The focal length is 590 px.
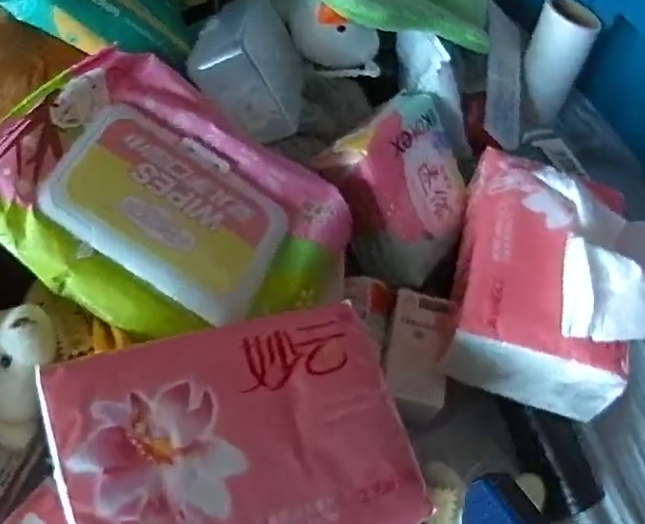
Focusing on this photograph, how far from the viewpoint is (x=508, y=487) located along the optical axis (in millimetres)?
101

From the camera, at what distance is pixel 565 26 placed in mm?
373

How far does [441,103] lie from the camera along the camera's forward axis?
1.057ft

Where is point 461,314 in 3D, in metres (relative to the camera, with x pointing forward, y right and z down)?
(0.241, 0.059, 0.021)

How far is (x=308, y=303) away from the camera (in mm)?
246

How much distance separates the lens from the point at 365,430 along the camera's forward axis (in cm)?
18.8

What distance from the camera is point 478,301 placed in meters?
0.240

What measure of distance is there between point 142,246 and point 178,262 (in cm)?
1.5

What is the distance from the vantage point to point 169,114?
23.7 centimetres

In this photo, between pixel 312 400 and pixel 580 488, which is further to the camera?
pixel 580 488

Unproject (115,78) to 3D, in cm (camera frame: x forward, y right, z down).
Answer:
(22.8, -8.5, -7.9)

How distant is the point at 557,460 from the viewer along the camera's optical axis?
0.263m

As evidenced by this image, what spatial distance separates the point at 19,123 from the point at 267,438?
6.03 inches

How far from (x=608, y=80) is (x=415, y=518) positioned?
1.381 ft

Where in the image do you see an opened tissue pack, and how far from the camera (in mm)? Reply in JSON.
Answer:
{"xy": [541, 273], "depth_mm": 243}

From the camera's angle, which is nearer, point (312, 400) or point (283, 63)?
point (312, 400)

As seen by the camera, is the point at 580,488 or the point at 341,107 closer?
the point at 580,488

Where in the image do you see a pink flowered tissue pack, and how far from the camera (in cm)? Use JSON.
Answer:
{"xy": [237, 454], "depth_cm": 16.9}

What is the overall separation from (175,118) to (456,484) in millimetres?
205

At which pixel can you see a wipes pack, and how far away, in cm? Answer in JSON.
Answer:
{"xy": [151, 207], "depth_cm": 21.8}
